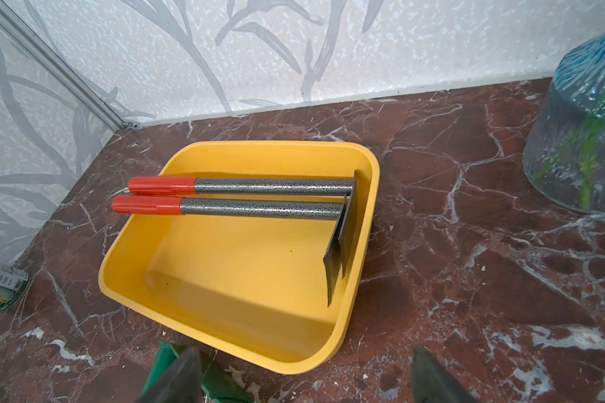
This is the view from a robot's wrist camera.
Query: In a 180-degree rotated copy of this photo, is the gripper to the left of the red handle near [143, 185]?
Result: Yes.
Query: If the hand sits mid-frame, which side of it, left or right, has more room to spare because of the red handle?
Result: Right.
